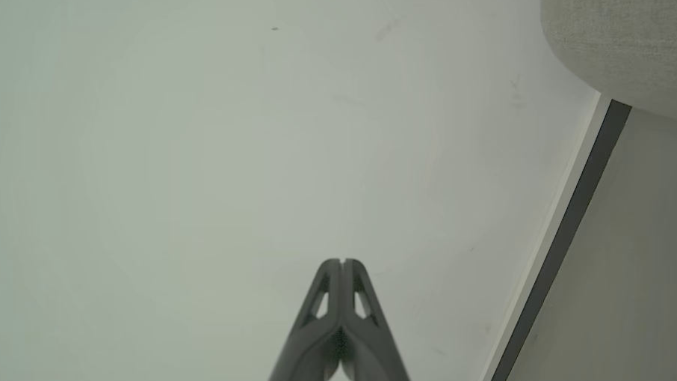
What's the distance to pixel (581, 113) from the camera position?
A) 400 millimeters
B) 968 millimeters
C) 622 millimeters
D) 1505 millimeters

C

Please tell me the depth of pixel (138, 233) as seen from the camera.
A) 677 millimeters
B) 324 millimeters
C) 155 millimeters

A

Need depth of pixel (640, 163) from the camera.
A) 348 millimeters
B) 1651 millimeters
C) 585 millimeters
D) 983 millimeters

C

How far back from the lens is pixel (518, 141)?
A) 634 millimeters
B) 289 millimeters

A

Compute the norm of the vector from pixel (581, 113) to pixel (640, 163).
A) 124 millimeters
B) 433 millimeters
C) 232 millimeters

A

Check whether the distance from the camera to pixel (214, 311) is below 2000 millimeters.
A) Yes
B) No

A

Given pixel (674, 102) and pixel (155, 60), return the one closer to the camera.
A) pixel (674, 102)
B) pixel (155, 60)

A

